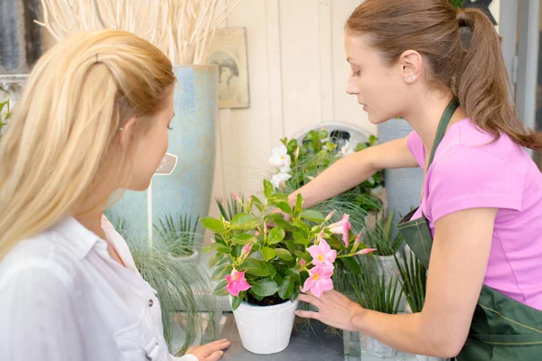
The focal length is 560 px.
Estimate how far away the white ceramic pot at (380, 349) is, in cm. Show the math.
Endpoints: (366, 339), (397, 354)
Real span ≈ 8.2 cm
Span in pixels = √((397 - 366)² + (354 - 339)²) = 34 px
Distance from the camera = focal length · real span / span in pixels = 560 · 8.2 / 34 = 135.1 cm
